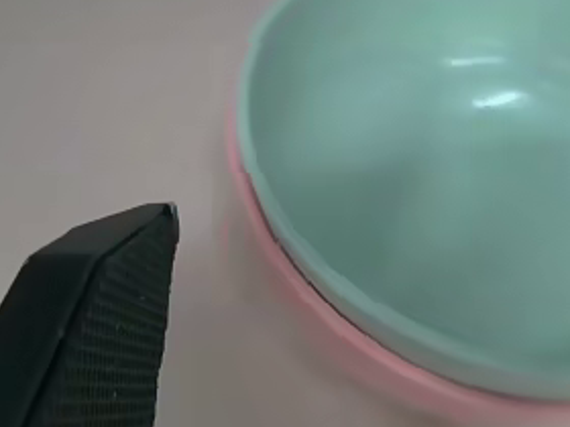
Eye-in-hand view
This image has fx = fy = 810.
> What's the camera's distance to the spot at pixel column 473, row 175?
From the look of it, the spot at pixel column 473, row 175 is 24.0 centimetres from the camera.
> What is the depth value of the spot at pixel column 286, row 251?
The camera is separated from the spot at pixel column 286, row 251 by 17.4 centimetres.
> What is the distance between the spot at pixel column 552, row 11 and the spot at pixel column 326, row 320, measured point to point?
The direct distance between the spot at pixel column 552, row 11 and the spot at pixel column 326, row 320 works out to 13.0 centimetres.
> Determine the distance from the spot at pixel column 473, row 175 to the spot at pixel column 436, row 224.
The real-world distance between the spot at pixel column 473, row 175 and the spot at pixel column 436, row 224 is approximately 2.3 centimetres.
> Estimate depth: the spot at pixel column 137, row 181.
In camera coordinates, the spot at pixel column 137, row 181 has a depth of 23.6 centimetres.
